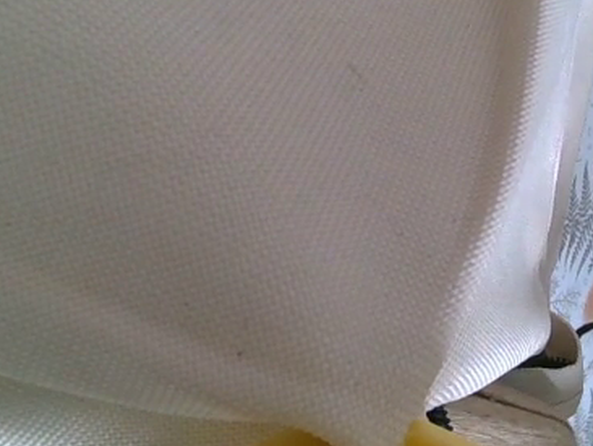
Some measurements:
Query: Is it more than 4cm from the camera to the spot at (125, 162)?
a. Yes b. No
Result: a
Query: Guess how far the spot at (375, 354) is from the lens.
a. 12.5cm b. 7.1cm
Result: b
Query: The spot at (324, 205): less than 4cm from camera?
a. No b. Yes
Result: a
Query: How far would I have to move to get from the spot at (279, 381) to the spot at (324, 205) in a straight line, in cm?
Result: 2.0cm
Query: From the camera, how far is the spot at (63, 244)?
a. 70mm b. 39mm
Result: a
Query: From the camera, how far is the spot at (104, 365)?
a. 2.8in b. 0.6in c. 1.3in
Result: a
